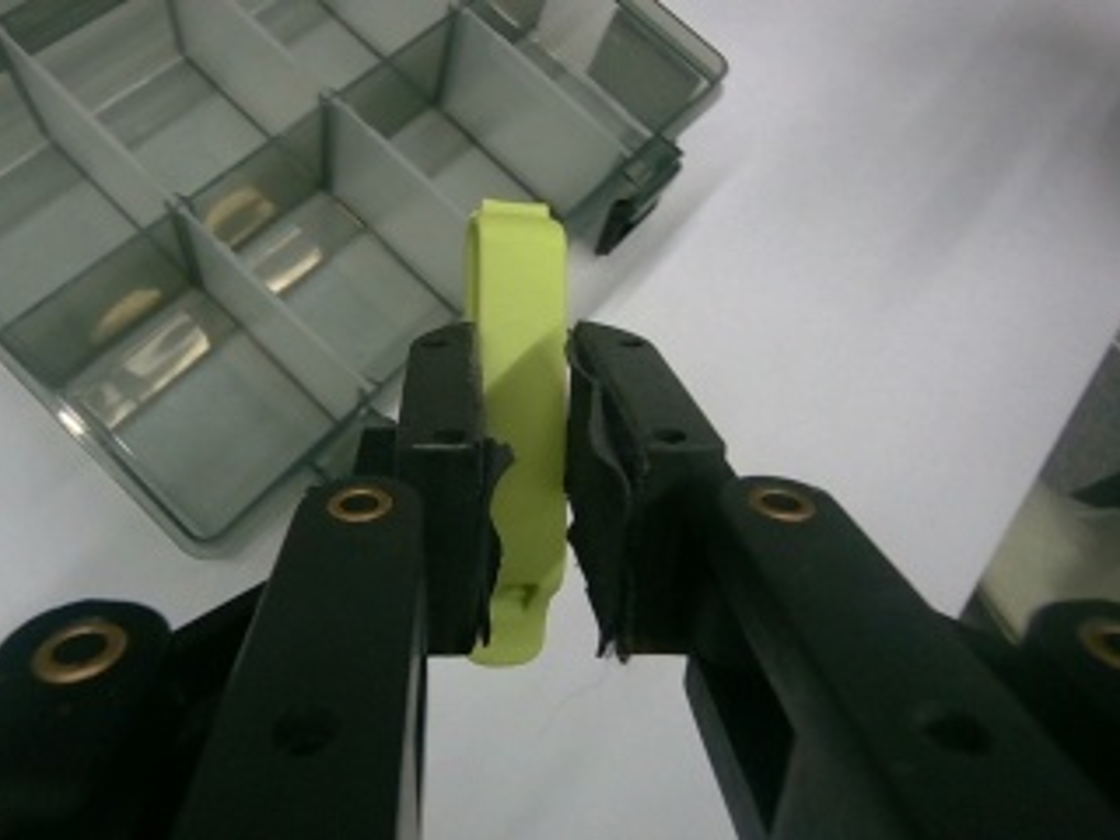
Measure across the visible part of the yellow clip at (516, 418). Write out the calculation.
Physical size ≈ 6.1 cm
Opposite edges: (516, 204), (516, 663)
Size in the image = 663 - 204 = 459 px
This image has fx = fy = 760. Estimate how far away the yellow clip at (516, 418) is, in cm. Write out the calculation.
Distance from the camera = focal length * physical size / size in the image = 760 * 6.1 / 459 = 10.1 cm
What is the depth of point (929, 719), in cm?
5.1
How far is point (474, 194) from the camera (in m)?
0.240
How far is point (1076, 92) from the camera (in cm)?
31.2
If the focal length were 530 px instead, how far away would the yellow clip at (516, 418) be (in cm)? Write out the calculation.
Distance from the camera = focal length * physical size / size in the image = 530 * 6.1 / 459 = 7.0 cm
